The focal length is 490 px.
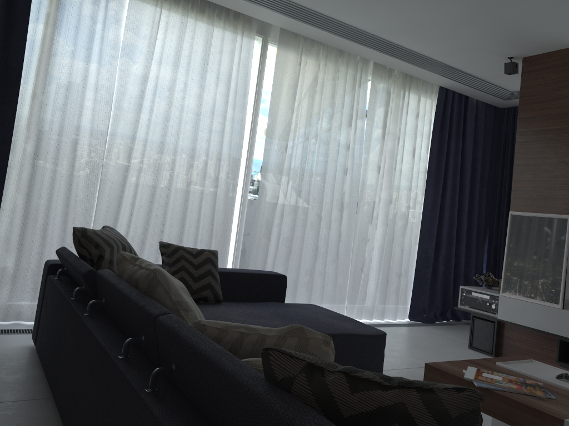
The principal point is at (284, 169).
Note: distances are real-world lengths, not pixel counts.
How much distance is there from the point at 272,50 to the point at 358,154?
129cm

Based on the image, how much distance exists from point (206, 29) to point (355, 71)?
5.03 feet

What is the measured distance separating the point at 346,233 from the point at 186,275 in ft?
6.74

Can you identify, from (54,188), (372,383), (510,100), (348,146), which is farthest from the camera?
(510,100)

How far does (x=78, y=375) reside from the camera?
179cm

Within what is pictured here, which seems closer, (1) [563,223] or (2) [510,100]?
(1) [563,223]

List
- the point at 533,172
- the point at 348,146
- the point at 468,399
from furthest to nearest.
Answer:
the point at 348,146, the point at 533,172, the point at 468,399

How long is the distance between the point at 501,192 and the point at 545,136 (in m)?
1.97

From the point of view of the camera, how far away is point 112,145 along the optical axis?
3601 millimetres

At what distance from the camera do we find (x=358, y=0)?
3.58m

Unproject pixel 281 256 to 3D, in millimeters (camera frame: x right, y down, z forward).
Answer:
(-27, 773, 4342)

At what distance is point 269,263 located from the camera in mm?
4271

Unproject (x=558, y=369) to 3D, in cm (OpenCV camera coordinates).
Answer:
(135, 99, 243)

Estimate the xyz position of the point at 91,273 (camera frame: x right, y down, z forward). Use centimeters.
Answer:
(-83, 45, 211)

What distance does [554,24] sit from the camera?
356 cm

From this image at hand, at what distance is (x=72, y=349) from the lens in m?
1.94

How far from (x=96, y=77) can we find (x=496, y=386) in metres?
3.11

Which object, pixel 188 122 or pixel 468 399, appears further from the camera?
pixel 188 122

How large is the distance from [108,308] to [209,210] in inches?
82.1

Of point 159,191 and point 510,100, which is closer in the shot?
point 159,191

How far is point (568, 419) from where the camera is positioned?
173 cm

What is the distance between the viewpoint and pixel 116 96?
143 inches

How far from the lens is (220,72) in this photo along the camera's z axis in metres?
4.11
